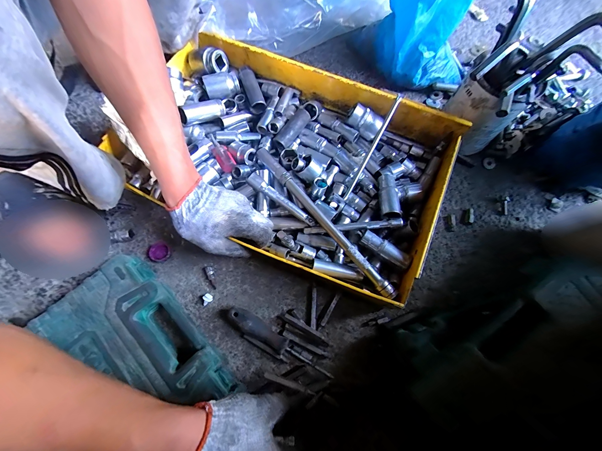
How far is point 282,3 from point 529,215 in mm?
656

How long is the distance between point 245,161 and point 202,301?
0.772ft

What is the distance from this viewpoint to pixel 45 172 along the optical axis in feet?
1.14

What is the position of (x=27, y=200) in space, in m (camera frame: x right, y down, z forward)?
(-0.404, -0.037, 0.376)

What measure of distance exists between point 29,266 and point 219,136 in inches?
13.98

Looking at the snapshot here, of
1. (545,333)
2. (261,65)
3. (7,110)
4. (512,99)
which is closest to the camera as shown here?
(7,110)

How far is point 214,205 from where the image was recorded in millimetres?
334

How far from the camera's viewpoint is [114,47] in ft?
0.80

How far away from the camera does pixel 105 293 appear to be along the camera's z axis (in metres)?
0.34

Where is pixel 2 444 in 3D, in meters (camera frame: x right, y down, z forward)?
(-0.216, 0.159, 0.185)

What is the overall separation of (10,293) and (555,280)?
759 millimetres

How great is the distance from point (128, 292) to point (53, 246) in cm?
16.1

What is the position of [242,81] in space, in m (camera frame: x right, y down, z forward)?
(-0.108, -0.268, 0.474)

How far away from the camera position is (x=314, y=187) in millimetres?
412

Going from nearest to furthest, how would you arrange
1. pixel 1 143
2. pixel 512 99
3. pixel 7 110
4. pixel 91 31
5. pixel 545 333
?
pixel 7 110
pixel 1 143
pixel 91 31
pixel 545 333
pixel 512 99

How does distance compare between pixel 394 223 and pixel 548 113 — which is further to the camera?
pixel 548 113

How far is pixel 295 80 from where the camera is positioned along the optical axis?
1.549 ft

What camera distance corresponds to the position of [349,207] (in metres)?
0.42

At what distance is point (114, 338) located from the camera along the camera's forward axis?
0.33m

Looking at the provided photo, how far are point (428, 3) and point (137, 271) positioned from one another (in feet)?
2.04

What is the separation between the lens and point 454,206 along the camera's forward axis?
0.45 metres

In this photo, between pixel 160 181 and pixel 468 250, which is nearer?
pixel 160 181
